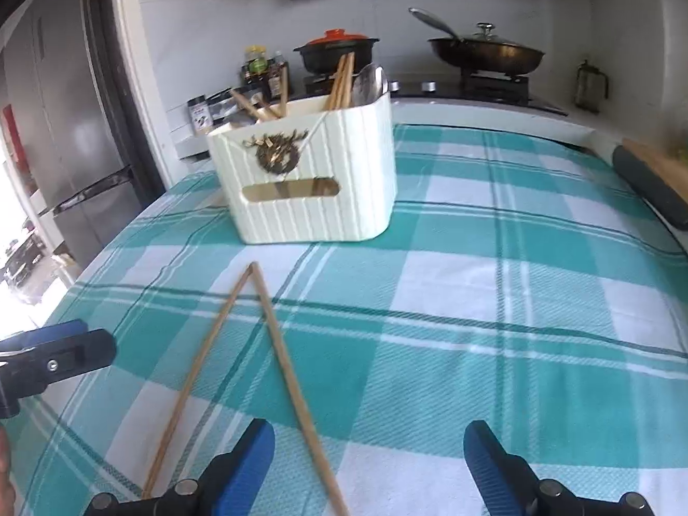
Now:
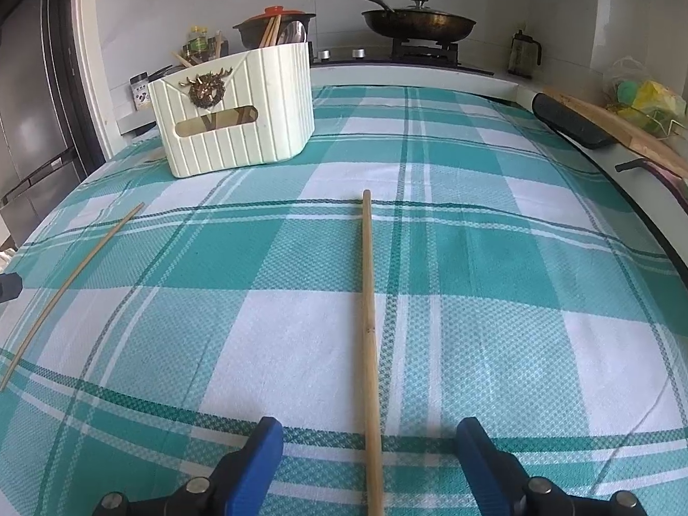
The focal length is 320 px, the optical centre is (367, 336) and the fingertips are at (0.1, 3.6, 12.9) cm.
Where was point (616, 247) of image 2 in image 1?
out of view
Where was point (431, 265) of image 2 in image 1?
[533, 423]
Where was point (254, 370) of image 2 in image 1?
out of view
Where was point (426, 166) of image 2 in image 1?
[523, 264]
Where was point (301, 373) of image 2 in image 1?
out of view
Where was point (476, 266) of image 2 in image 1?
[573, 421]
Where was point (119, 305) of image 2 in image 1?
[198, 424]
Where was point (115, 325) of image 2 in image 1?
[198, 453]
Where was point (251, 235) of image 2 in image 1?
[342, 359]
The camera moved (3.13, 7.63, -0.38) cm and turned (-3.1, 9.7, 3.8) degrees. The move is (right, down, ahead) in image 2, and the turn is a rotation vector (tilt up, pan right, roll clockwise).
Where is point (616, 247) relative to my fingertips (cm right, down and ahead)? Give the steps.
Same point in image 1: out of view, so can't triangulate
Depth by eye ~ 20.1 cm
Right of the camera ~ 21.1 cm
Down from the camera ~ -7.6 cm
From the fingertips = (right, down, depth) - fingertips = (21.1, -7.6, 20.1) - (0.1, 3.6, 12.9) = (21.0, -11.2, 7.2) cm
Would closing now pinch that exact spot? no
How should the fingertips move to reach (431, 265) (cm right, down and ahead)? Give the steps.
Same point in image 1: (533, 423)
Lens distortion: too large to triangulate
Depth by eye ~ 18.0 cm
Right of the camera ~ 3.8 cm
Down from the camera ~ -4.1 cm
From the fingertips = (right, down, depth) - fingertips = (3.8, -4.1, 18.0) - (0.1, 3.6, 12.9) = (3.7, -7.7, 5.1) cm
Would closing now pinch that exact spot? no
